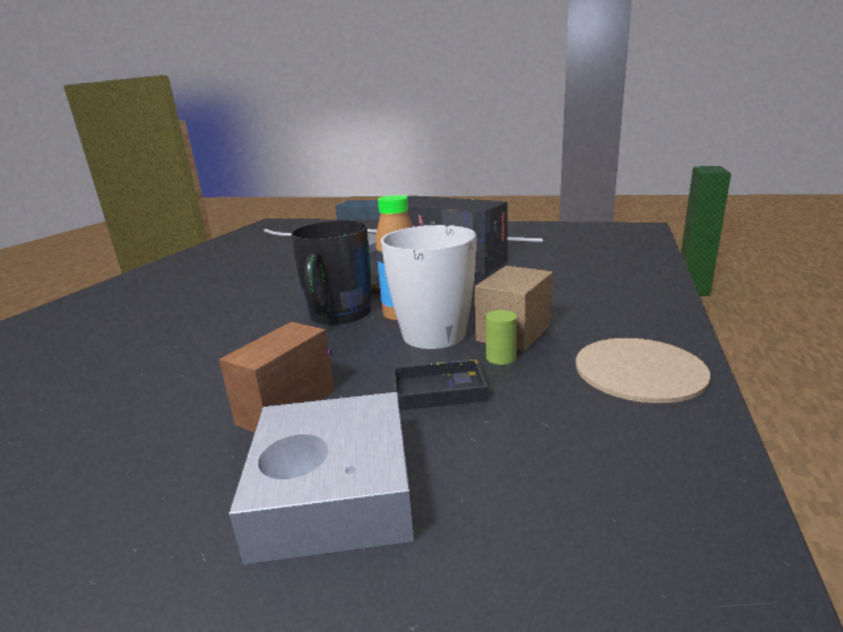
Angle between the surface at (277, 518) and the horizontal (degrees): 90 degrees
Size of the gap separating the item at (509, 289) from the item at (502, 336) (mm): 5 mm
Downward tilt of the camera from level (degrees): 23 degrees
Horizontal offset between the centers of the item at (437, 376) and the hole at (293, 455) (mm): 147 mm
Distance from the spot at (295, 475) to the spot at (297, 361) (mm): 90 mm
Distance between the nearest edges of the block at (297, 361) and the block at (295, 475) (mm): 14 mm
